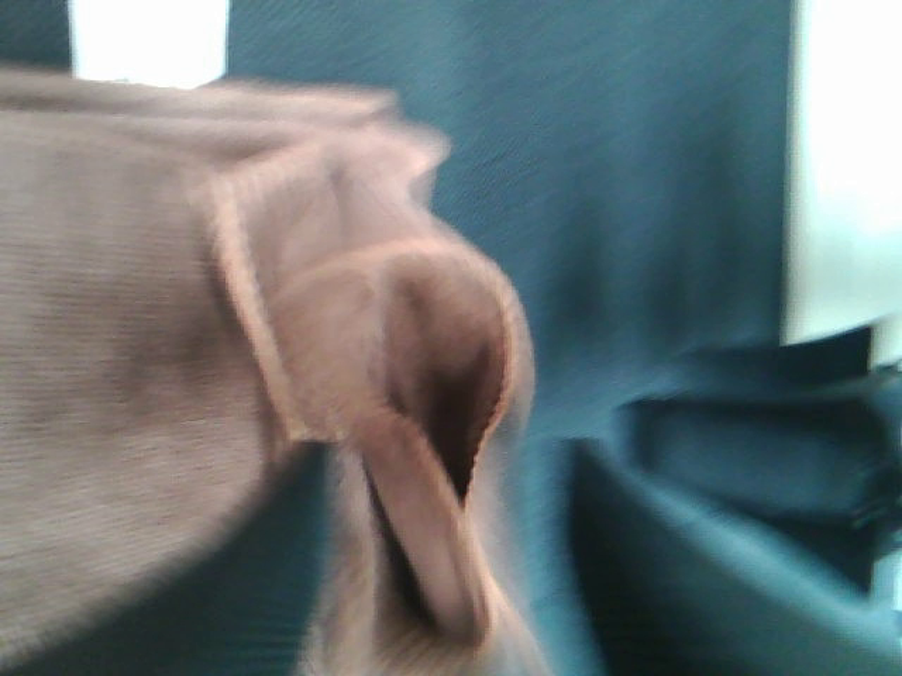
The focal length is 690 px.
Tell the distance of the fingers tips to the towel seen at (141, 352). roughly 79 mm
